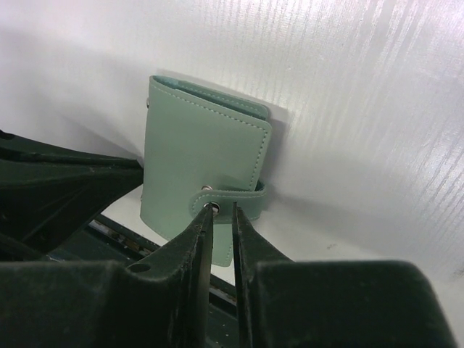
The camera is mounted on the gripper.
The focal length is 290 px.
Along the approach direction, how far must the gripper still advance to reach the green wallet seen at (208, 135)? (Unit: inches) I'd say 1.3 inches.
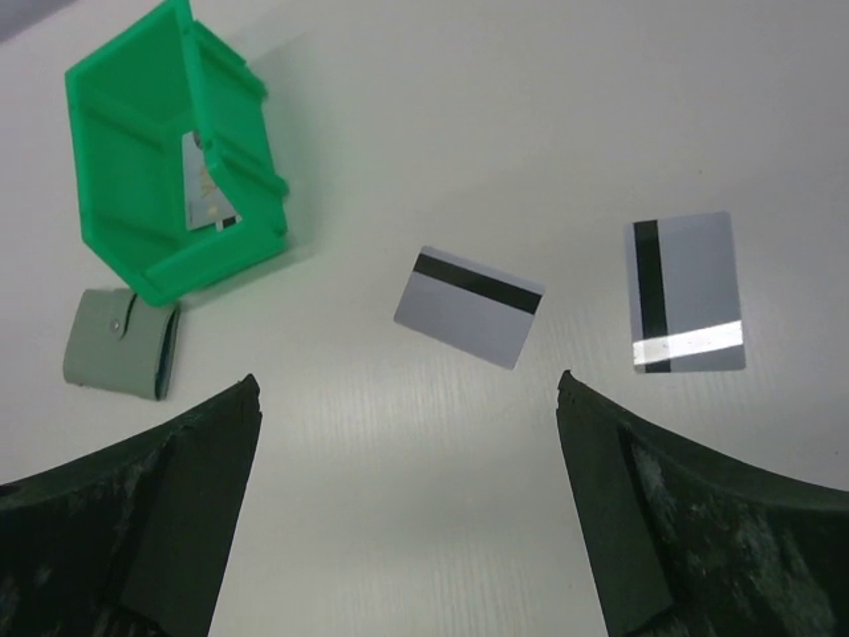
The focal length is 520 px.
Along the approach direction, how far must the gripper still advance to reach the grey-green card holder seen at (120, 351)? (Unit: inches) I'd say 6.5 inches.
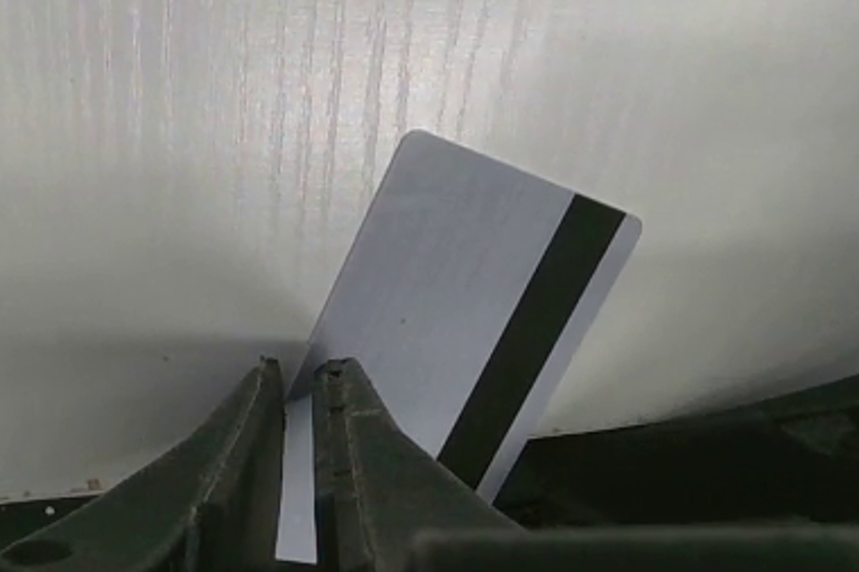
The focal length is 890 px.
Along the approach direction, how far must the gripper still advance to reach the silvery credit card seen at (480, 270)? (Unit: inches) I'd say 0.7 inches.
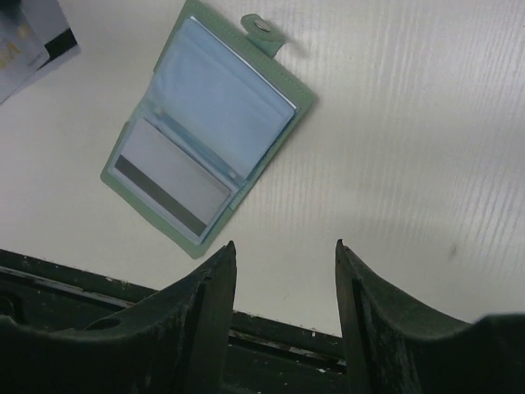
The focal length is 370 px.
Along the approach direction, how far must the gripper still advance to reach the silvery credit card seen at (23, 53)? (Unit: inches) I'd say 7.7 inches.
